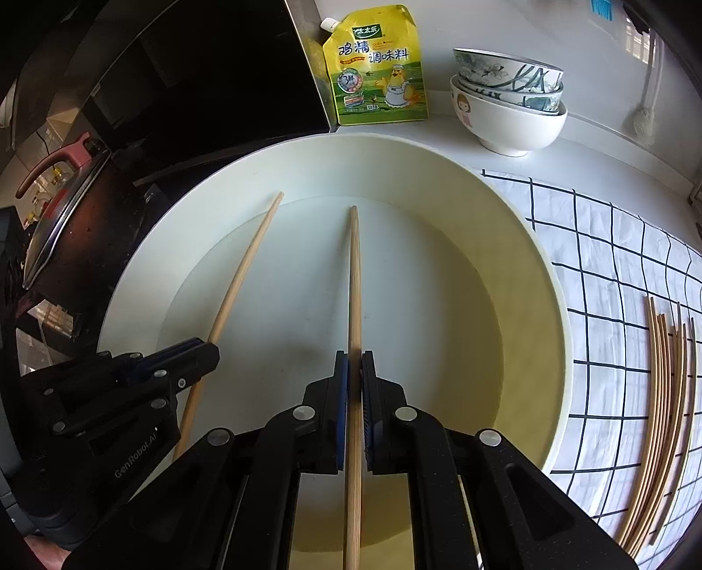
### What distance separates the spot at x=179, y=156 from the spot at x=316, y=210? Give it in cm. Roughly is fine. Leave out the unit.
41

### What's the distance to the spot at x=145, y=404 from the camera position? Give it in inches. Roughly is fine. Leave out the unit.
3

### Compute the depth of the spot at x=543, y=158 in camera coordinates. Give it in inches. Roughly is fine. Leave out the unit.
9

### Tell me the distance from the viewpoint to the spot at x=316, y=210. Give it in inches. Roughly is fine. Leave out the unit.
8

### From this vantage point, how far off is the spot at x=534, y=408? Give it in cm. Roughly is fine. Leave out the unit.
9

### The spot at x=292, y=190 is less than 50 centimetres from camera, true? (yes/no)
Yes

